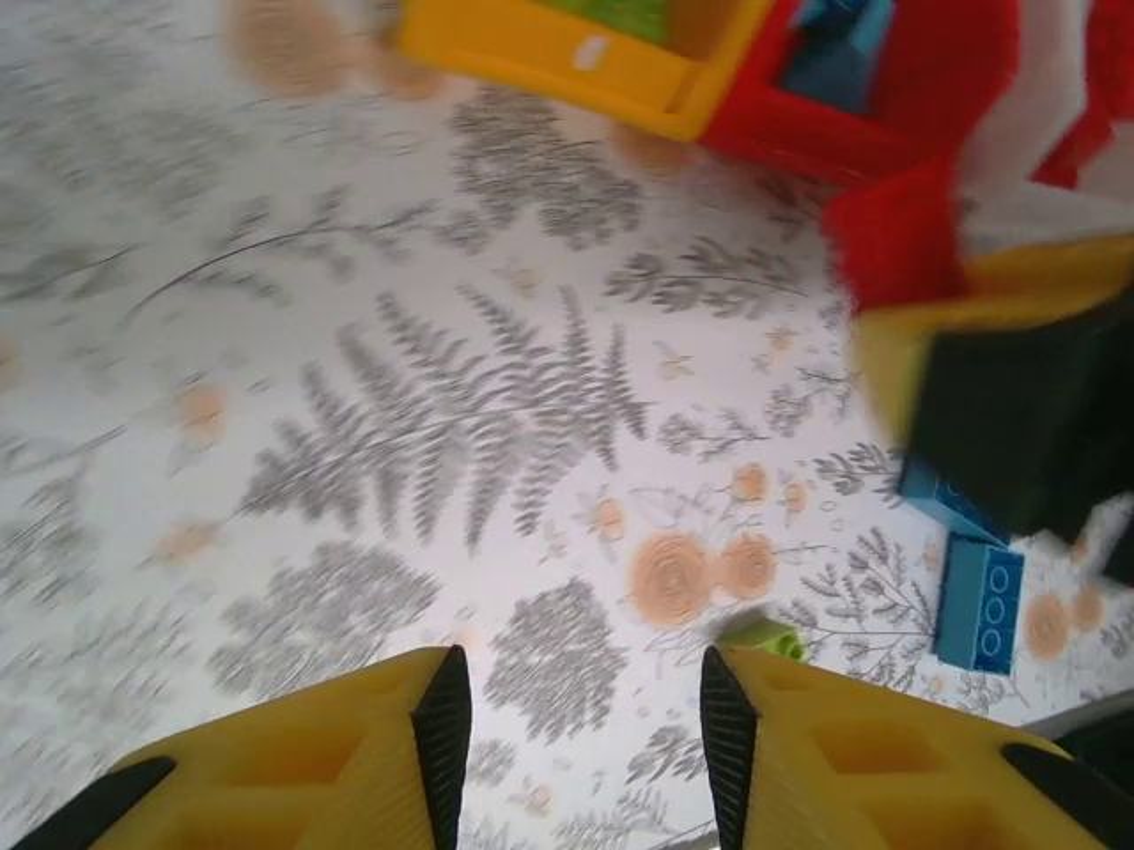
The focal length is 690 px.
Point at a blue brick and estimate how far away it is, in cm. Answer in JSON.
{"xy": [978, 610], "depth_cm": 34.2}
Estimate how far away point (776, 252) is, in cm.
32.5
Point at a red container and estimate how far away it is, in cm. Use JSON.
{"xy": [950, 52], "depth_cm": 30.9}
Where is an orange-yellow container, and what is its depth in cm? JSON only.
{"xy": [537, 48], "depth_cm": 23.3}
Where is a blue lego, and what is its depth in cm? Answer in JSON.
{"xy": [833, 66], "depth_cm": 29.6}
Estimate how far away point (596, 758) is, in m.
0.279
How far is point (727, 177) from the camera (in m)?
0.315
